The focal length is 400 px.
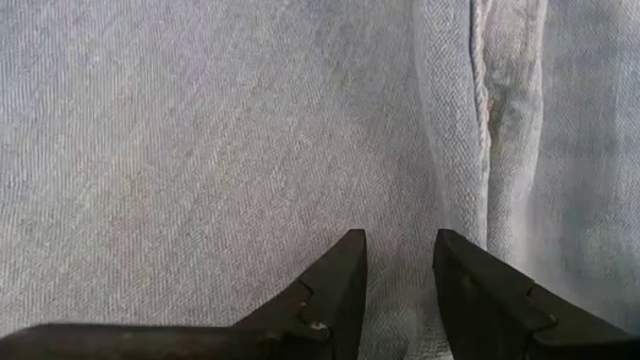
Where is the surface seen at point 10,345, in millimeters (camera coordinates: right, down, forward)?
(-29, 15, 39)

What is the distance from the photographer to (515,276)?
0.073 m

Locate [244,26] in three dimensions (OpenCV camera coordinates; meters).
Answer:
(-0.026, -0.053, 0.139)

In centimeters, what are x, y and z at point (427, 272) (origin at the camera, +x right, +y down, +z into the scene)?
(3.2, 2.7, 11.5)

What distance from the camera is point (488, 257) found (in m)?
0.082

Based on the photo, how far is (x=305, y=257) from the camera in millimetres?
127

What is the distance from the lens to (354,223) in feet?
0.414

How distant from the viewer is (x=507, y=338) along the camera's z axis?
60mm

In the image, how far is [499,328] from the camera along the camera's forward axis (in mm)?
63

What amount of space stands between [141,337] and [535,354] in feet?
0.162

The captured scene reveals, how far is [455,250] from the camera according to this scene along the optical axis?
87mm

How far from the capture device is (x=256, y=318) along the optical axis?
6.1 centimetres

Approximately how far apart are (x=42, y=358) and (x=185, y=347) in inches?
0.55

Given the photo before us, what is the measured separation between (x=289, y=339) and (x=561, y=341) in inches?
1.49

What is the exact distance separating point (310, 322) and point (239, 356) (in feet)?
0.079

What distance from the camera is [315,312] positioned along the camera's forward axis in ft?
0.203

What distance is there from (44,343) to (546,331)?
0.060 meters
